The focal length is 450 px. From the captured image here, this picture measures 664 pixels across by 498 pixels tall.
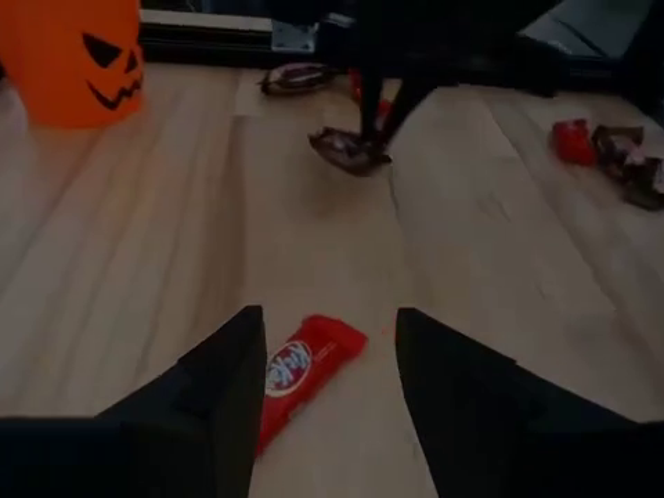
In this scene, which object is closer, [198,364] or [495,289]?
[198,364]

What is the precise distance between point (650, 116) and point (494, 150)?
0.237 m

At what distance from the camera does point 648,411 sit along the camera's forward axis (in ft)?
0.840

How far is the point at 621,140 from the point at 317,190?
11.80 inches

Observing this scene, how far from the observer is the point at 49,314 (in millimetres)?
246

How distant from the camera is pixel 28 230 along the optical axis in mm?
291

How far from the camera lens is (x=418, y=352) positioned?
93mm

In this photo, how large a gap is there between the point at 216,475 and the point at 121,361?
198mm

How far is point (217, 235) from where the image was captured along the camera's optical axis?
1.020ft

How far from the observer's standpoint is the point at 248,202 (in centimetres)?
34.2

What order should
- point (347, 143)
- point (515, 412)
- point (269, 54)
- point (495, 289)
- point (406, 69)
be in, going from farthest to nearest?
point (269, 54)
point (347, 143)
point (495, 289)
point (406, 69)
point (515, 412)

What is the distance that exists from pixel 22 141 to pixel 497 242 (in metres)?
0.398

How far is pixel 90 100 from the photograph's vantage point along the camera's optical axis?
14.79 inches

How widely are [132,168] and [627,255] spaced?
0.392 m

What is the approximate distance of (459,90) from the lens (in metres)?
0.538

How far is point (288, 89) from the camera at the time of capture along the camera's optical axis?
476 millimetres

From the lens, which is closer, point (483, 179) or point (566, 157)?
point (483, 179)

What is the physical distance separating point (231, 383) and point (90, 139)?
1.262ft

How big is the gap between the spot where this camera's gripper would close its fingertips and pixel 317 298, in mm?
174

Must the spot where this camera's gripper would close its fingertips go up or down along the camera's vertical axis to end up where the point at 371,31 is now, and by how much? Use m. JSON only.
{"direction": "up", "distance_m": 0.148}

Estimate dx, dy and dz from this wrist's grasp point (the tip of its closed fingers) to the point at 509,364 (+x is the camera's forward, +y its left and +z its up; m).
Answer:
(-0.032, -0.028, 0.001)

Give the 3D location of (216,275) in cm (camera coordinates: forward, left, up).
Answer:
(28.4, 7.5, -1.7)

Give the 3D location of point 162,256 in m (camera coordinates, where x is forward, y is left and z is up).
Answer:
(0.290, 0.113, -0.005)

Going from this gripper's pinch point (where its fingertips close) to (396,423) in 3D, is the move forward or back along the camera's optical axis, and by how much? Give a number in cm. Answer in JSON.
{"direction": "forward", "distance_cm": 12.0}

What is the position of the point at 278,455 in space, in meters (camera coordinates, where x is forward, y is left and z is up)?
(0.210, 0.026, -0.098)

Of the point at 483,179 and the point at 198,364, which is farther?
the point at 483,179

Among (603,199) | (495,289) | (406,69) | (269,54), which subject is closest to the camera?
(406,69)
